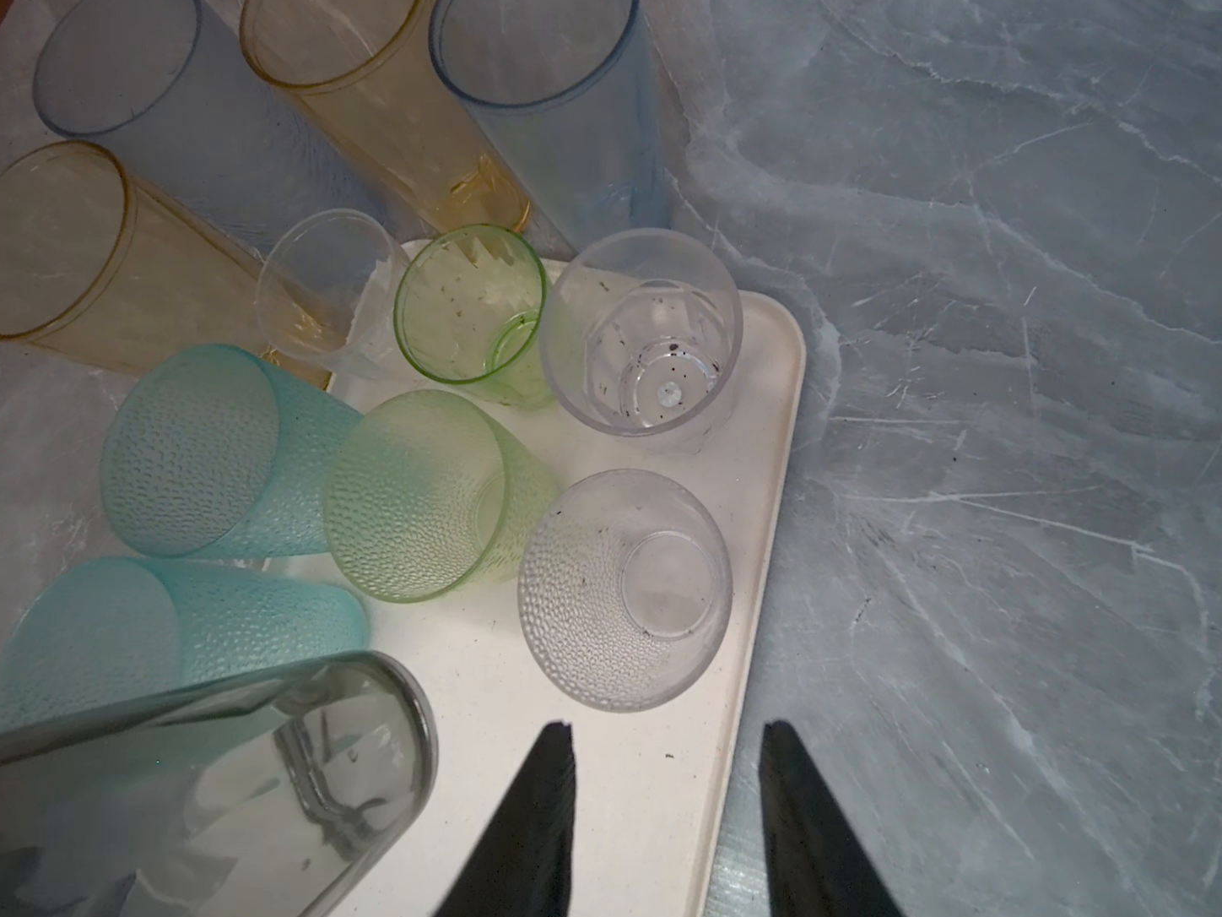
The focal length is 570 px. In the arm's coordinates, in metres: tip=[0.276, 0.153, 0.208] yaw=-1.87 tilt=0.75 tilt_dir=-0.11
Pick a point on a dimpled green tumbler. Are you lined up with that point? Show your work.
Dimpled green tumbler: pixel (419, 499)
Where the gripper would land, going straight down: (738, 645)
Gap right in the image ≈ -0.112 m
Gap up in the image ≈ 0.055 m
Image right, in the arm's axes = (cos(yaw), sin(yaw)) = (cos(-1.87), sin(-1.87)) = (-0.295, -0.956)
Image up, in the arm's axes = (-sin(yaw), cos(yaw)) = (0.956, -0.295)
Move = gap right * image right + gap up * image up = -0.112 * (-0.295, -0.956) + 0.055 * (0.956, -0.295) = (0.086, 0.091) m
Target = tip + move = (0.276, 0.153) + (0.086, 0.091) = (0.362, 0.244) m
Length of the move = sqrt(0.086^2 + 0.091^2) = 0.125 m
Lined up (within 0.02 m)? 0.125 >= 0.02, so no
